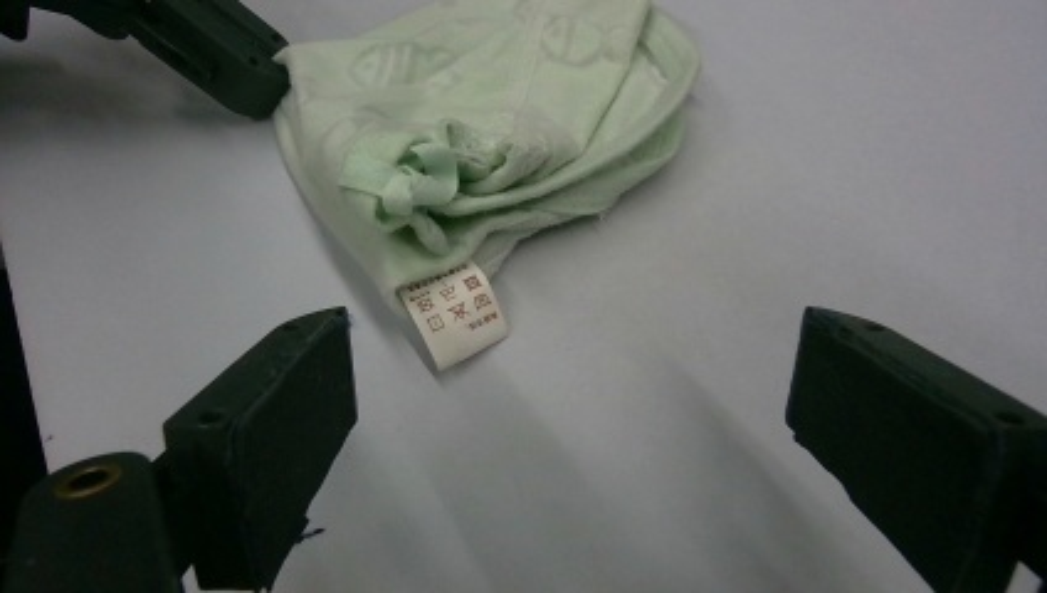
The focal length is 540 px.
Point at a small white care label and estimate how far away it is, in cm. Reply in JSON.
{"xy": [448, 302], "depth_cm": 13.0}
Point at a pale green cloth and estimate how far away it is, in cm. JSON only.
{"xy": [475, 124], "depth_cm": 14.3}
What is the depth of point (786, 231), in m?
0.148
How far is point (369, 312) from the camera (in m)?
0.138
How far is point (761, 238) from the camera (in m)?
0.147
